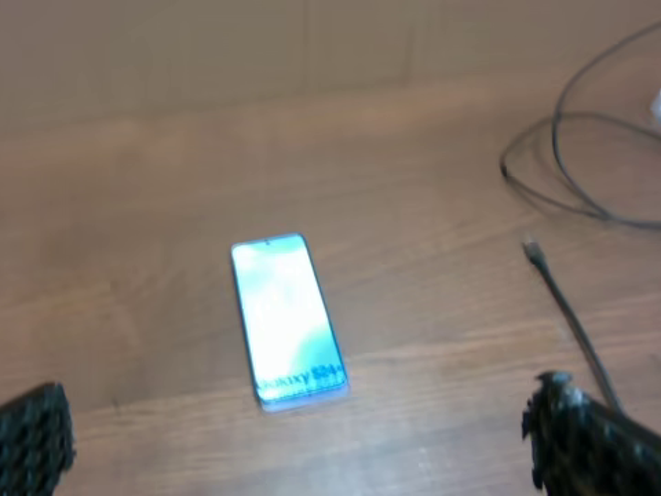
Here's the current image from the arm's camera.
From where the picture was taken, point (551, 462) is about 9cm away.
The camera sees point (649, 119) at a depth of 61cm.
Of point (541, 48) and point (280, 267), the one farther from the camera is point (541, 48).
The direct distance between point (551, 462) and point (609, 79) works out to 72cm.
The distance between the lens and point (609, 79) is 66cm.
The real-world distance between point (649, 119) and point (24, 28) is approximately 75cm.
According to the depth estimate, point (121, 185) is 48cm from the camera.
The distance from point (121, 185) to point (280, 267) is 21cm.
